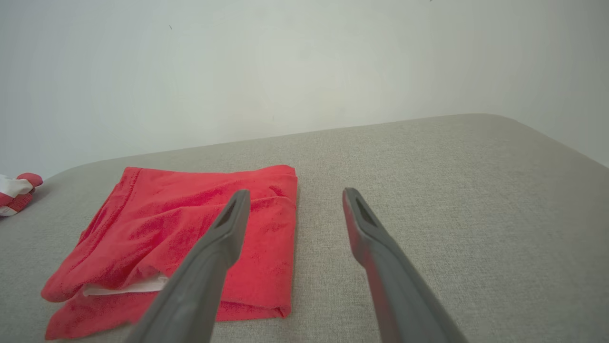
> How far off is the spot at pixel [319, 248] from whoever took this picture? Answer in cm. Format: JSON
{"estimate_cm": 21.3}
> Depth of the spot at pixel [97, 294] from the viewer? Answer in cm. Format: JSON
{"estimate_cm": 19.1}
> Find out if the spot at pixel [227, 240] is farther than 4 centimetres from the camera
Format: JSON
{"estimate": true}
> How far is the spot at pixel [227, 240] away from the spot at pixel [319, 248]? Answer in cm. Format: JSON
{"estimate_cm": 14.2}
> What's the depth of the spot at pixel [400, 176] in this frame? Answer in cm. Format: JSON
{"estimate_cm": 27.8}
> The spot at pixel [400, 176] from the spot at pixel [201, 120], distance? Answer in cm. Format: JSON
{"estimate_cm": 55.6}
